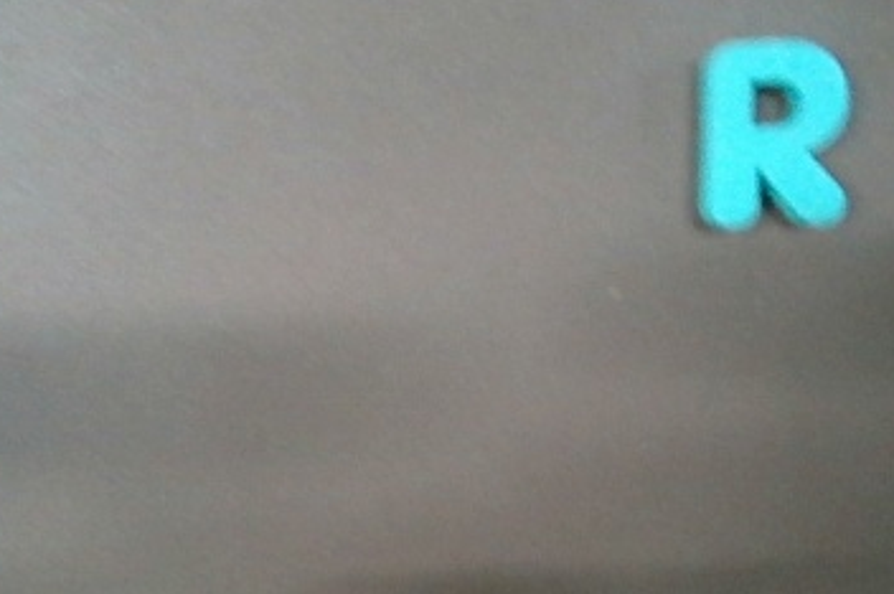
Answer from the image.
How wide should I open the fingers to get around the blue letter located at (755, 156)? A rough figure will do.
roughly 3 centimetres

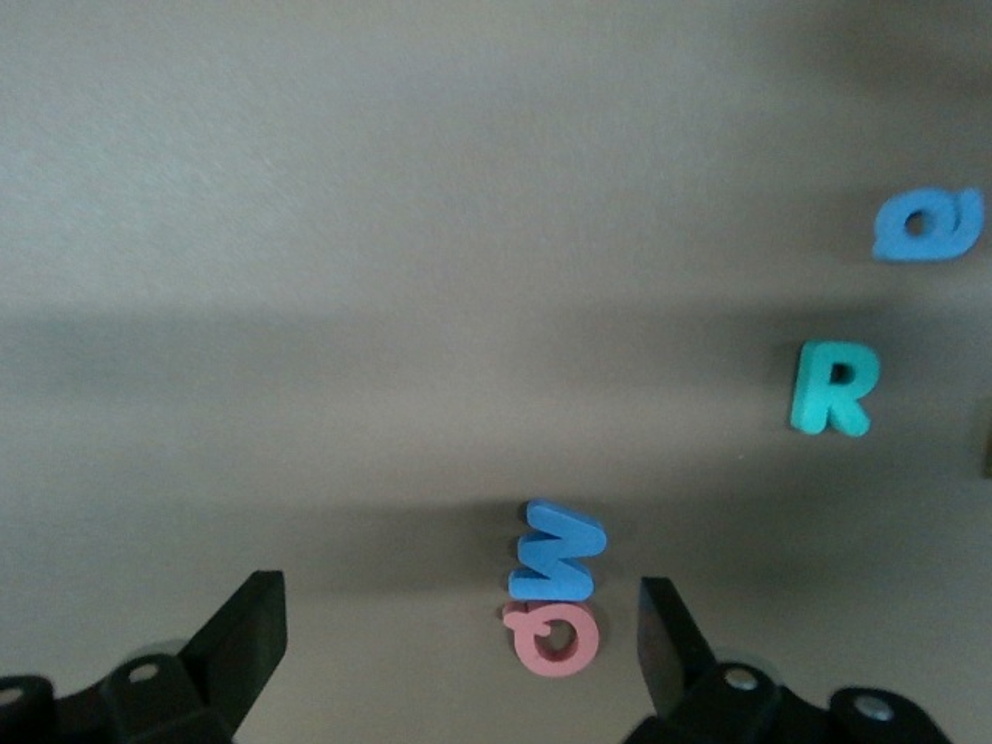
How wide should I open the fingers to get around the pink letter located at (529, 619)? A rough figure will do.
roughly 3 centimetres

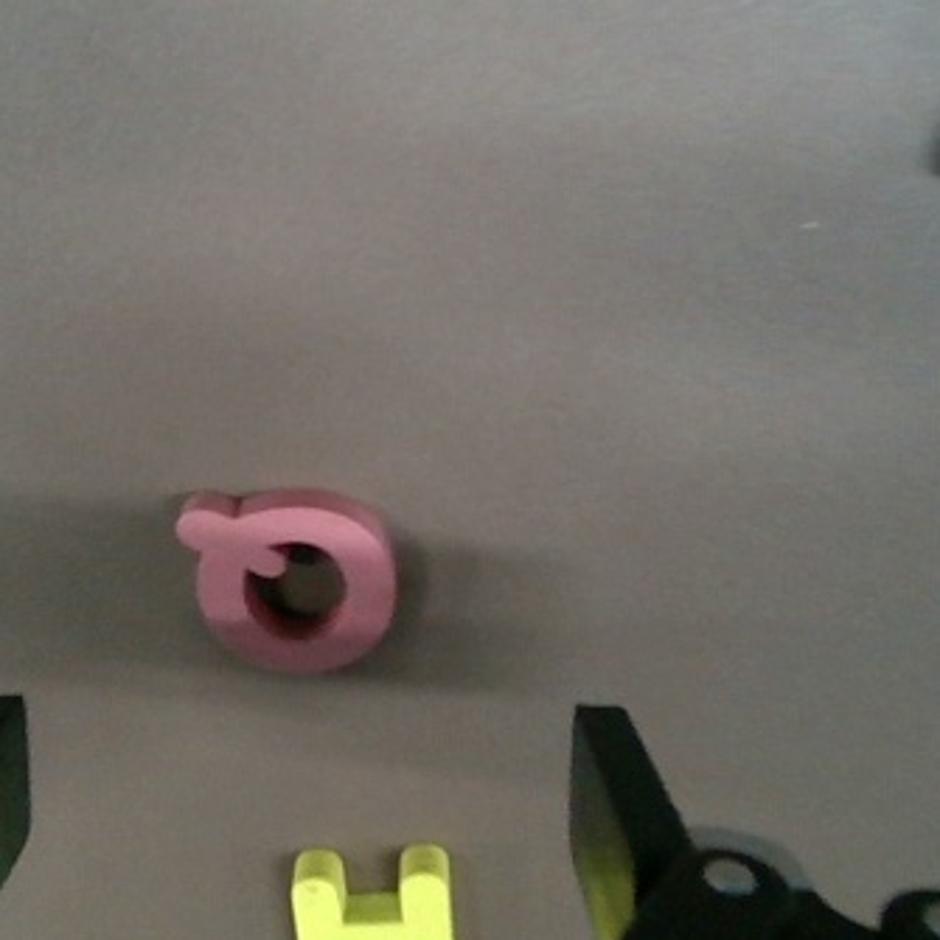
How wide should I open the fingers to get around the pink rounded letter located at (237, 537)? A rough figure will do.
roughly 3 centimetres

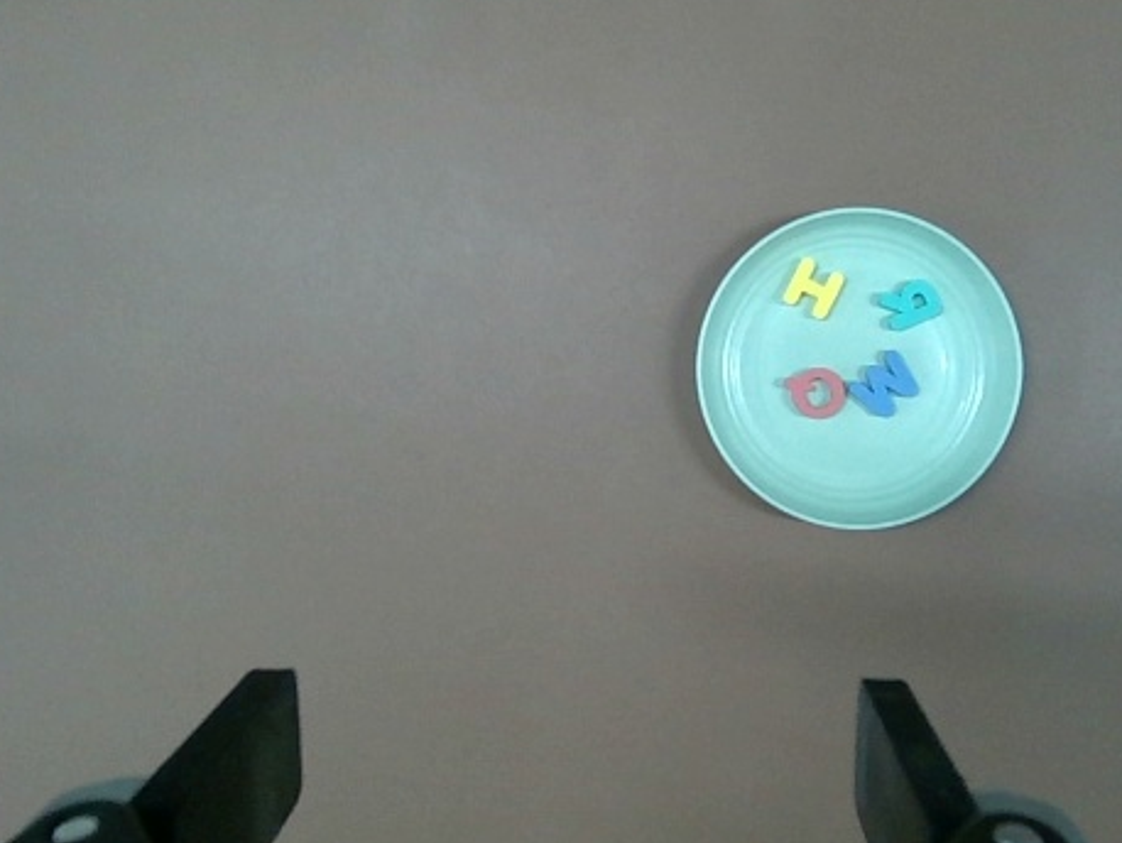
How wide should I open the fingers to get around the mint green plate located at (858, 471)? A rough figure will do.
roughly 20 centimetres

